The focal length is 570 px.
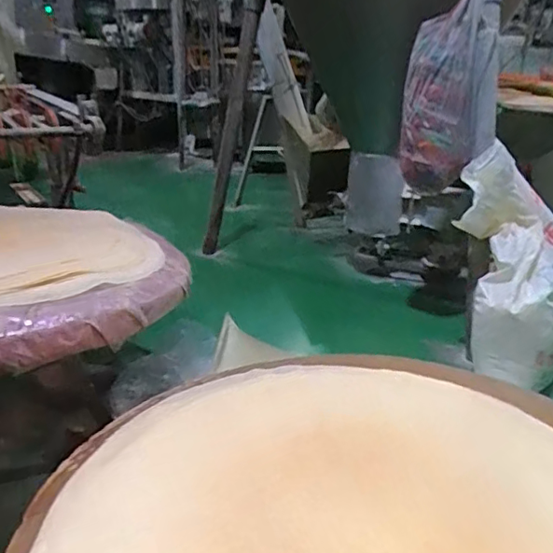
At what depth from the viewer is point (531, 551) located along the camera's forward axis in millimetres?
552

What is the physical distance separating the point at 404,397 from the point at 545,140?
1.108 m

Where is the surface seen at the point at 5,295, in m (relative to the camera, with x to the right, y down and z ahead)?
(-0.392, 0.027, 0.828)

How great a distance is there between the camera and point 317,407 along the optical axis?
0.818 meters

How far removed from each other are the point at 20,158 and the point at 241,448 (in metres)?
1.739

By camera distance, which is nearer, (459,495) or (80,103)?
(459,495)

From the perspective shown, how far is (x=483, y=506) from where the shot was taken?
1.995 ft

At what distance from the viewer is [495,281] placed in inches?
56.32

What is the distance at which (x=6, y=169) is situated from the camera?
2.310 m

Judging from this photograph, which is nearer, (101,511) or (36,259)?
(101,511)

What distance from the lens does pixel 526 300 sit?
4.531 ft

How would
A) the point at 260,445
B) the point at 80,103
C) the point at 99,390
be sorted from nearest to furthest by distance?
the point at 260,445 → the point at 99,390 → the point at 80,103

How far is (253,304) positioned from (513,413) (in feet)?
4.739

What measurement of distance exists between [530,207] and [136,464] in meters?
1.192

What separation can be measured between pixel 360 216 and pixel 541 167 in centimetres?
73.3

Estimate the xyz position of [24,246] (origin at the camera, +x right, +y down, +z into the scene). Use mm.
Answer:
(-455, -54, 1035)

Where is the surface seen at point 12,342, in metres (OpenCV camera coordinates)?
(-0.358, 0.090, 0.779)

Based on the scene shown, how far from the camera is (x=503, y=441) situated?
0.716 meters

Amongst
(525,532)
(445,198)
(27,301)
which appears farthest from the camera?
(445,198)

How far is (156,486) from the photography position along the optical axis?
67.6 centimetres

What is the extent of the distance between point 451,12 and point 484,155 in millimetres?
360

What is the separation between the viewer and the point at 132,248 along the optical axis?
1120 millimetres

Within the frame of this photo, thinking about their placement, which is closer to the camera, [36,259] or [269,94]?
[36,259]
